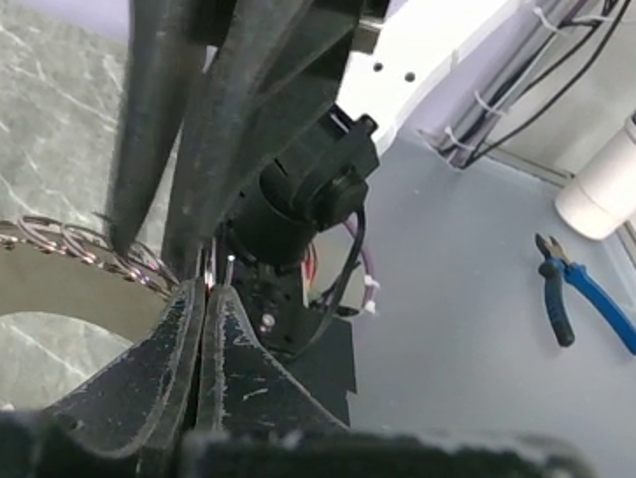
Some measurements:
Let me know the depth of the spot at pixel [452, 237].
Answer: Looks like 28.1 in.
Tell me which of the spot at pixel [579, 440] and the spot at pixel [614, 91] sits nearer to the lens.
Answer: The spot at pixel [579, 440] is in front.
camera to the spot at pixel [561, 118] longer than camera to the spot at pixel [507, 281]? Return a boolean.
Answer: True
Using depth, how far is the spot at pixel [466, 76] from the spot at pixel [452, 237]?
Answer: Just about 7.9 in.
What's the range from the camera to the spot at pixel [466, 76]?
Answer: The camera is 31.1 in from the spot at pixel [466, 76].
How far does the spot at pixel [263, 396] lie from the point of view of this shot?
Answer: That's 3.4 in.
